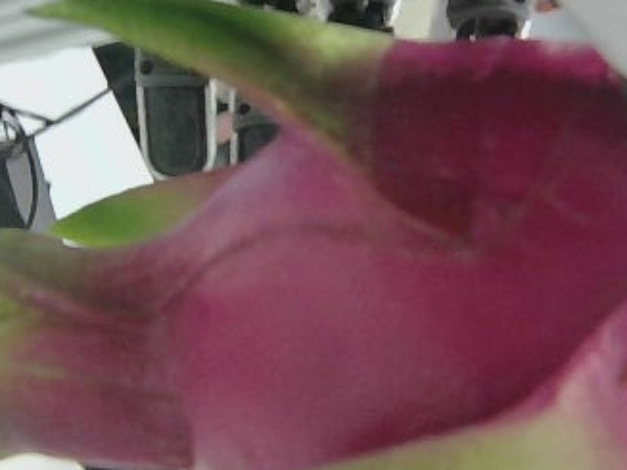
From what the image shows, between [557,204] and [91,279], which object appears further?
[91,279]

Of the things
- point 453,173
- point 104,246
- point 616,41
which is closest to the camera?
point 616,41

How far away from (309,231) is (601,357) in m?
0.034

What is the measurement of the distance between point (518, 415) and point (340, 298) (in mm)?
22

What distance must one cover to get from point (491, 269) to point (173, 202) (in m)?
0.057

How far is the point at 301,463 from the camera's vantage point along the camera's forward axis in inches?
3.93

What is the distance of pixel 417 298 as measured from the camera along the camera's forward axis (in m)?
0.097

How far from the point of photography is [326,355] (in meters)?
0.099

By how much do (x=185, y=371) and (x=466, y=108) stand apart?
4.6cm

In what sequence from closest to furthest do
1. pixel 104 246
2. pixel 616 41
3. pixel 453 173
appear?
1. pixel 616 41
2. pixel 453 173
3. pixel 104 246

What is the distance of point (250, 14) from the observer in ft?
0.374

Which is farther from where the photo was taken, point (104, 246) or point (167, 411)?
point (104, 246)

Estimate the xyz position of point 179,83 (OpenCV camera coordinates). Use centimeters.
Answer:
(-2.6, -3.0, 17.0)

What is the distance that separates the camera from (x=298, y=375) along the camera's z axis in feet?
0.328

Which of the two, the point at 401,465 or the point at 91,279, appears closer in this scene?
the point at 401,465

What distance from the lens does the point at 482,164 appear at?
0.330 ft

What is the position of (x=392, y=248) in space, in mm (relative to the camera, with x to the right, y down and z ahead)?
(9, 1, 101)

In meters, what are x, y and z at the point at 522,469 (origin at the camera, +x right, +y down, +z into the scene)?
(0.020, 0.023, 0.090)

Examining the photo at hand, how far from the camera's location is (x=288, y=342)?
10.1cm

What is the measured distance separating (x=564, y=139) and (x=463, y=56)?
0.017m

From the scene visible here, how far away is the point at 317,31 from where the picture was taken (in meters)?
0.113

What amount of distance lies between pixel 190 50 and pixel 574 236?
0.054 m

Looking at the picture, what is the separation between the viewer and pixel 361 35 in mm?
111
